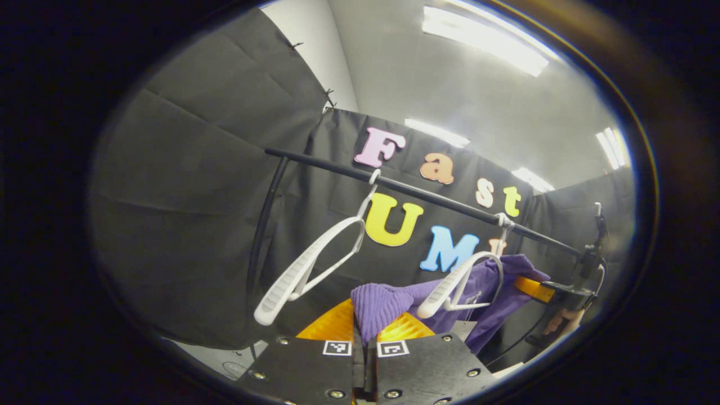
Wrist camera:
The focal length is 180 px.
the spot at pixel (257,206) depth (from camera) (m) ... 0.87
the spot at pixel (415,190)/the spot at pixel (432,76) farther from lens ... spot at pixel (432,76)
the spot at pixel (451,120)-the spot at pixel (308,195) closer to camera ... spot at pixel (308,195)
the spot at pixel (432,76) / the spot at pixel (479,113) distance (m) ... 1.04
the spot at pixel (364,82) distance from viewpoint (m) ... 2.29
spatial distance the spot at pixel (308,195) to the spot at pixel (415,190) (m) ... 0.83
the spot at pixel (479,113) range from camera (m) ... 2.04
